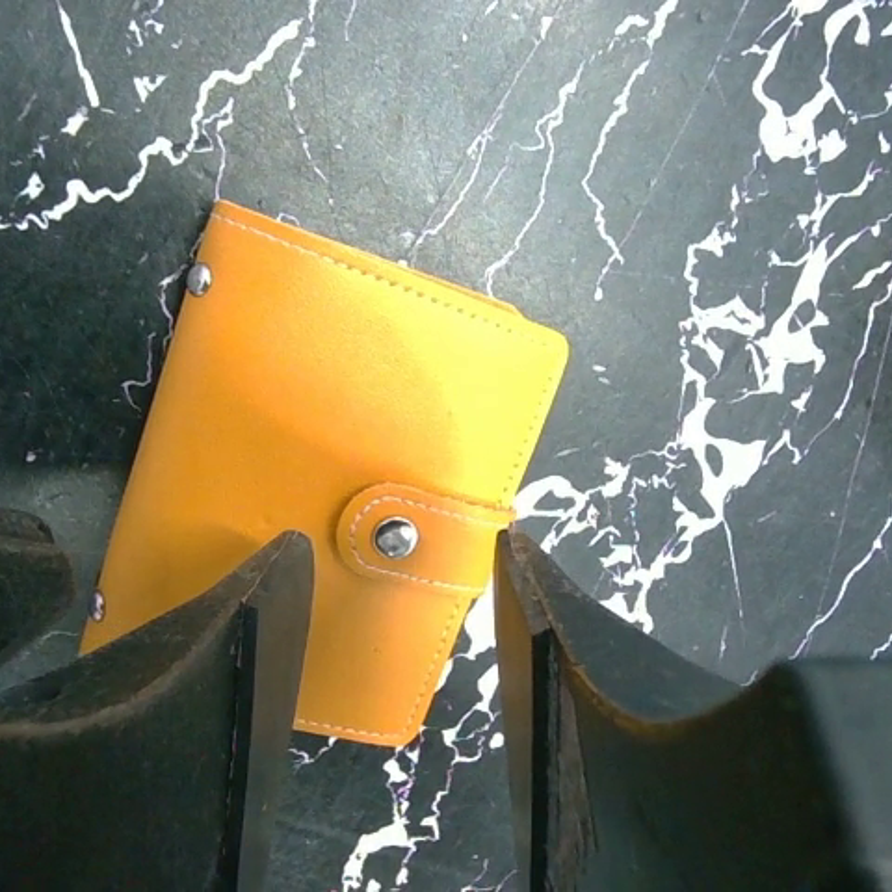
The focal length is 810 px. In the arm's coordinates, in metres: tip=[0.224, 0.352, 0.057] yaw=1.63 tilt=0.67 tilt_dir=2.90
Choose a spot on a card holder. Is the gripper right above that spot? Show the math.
Card holder: pixel (359, 381)
Spot straight below the gripper: (380, 517)
Offset right in the image ~ -0.002 m
Offset up in the image ~ 0.028 m
Image right, in the arm's axes = (cos(yaw), sin(yaw)) = (cos(1.63), sin(1.63)) = (-0.059, 0.998)
Image up, in the arm's axes = (-sin(yaw), cos(yaw)) = (-0.998, -0.059)
Move = offset right * image right + offset up * image up = -0.002 * (-0.059, 0.998) + 0.028 * (-0.998, -0.059) = (-0.028, -0.004) m
Target = tip + move = (0.224, 0.352) + (-0.028, -0.004) = (0.196, 0.348) m
Length of the move = sqrt((-0.028)**2 + (-0.004)**2) = 0.028 m
Lined up (within 0.02 m)? 0.028 >= 0.02, so no
